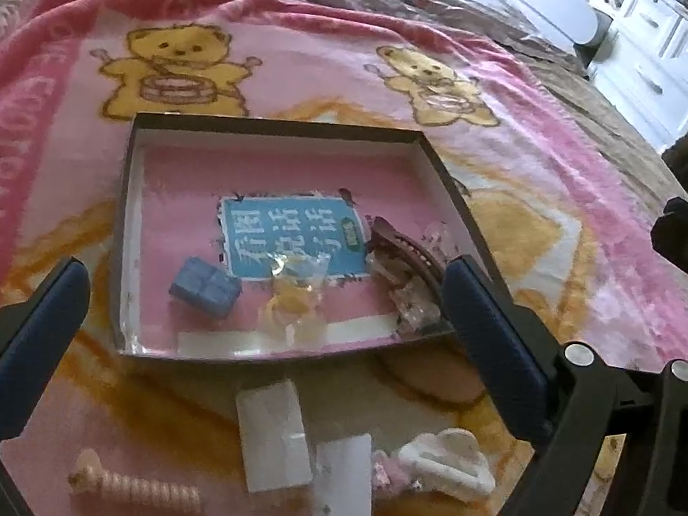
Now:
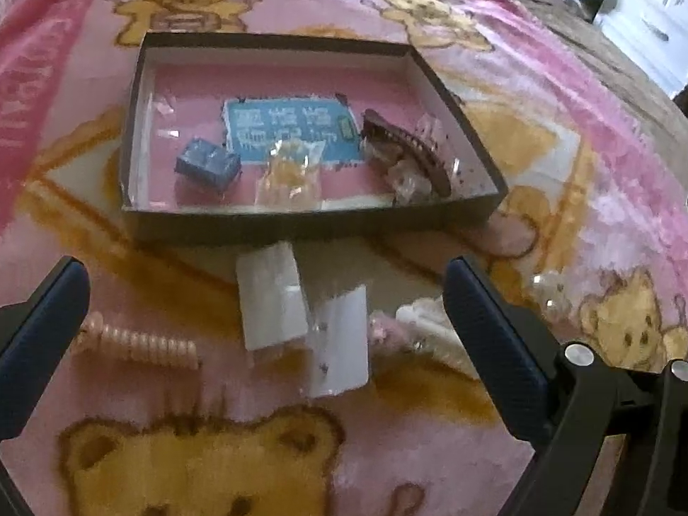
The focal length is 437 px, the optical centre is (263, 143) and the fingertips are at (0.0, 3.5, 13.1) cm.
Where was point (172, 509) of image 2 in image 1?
out of view
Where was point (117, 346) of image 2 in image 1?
[117, 492]
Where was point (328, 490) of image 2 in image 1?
out of view
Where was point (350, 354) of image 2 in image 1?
[353, 499]
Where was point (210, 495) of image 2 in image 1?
out of view
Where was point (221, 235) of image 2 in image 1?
[222, 372]
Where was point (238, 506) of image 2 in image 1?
out of view
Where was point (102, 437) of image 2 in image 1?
out of view
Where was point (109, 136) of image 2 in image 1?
[95, 239]
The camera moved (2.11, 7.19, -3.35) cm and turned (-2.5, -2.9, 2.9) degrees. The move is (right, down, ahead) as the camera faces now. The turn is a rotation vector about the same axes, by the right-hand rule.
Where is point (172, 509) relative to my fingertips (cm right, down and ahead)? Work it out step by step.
Same point in image 1: out of view, so can't triangulate
Depth: about 15.8 cm
Right of the camera: about -4.6 cm
Down from the camera: about 18.4 cm
From the fingertips = (right, down, depth) - fingertips = (-4.6, 18.4, 15.8) - (0.0, 3.5, 13.1) = (-4.6, 14.9, 2.7) cm
Between the fingers? no
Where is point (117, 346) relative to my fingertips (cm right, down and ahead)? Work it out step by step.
Same point in image 1: (117, 492)
Lens distortion: too large to triangulate
Depth: about 21.3 cm
Right of the camera: about -8.1 cm
Down from the camera: about 11.2 cm
From the fingertips = (right, down, depth) - fingertips = (-8.1, 11.2, 21.3) - (0.0, 3.5, 13.1) = (-8.1, 7.7, 8.2) cm
Between the fingers? no
